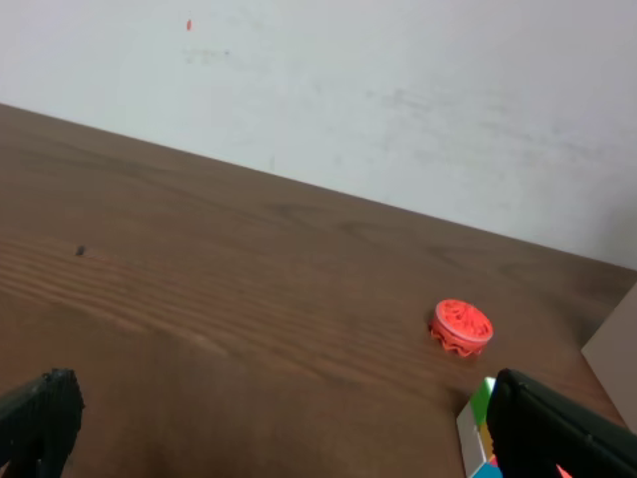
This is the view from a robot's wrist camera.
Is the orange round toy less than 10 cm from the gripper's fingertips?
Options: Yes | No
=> No
